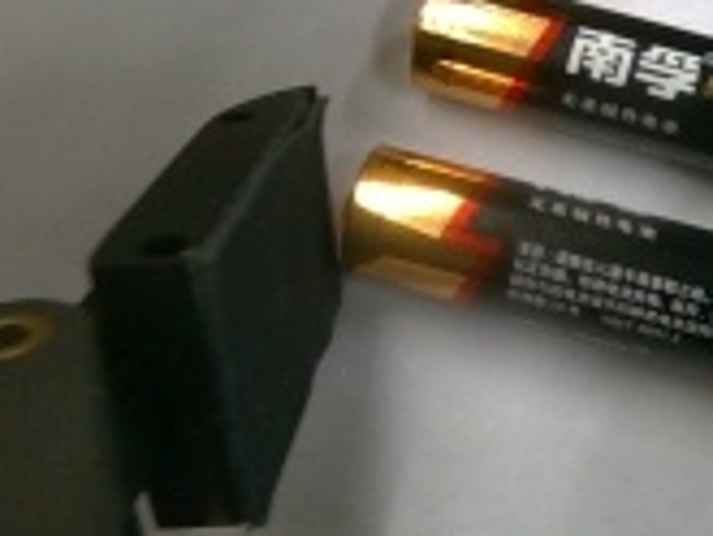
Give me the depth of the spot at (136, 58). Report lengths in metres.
approximately 0.118 m
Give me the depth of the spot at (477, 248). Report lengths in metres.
approximately 0.093 m
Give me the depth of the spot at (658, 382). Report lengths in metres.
approximately 0.096 m
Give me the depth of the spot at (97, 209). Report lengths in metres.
approximately 0.112 m
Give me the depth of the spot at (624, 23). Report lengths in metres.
approximately 0.097 m
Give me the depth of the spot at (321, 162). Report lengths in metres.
approximately 0.093 m
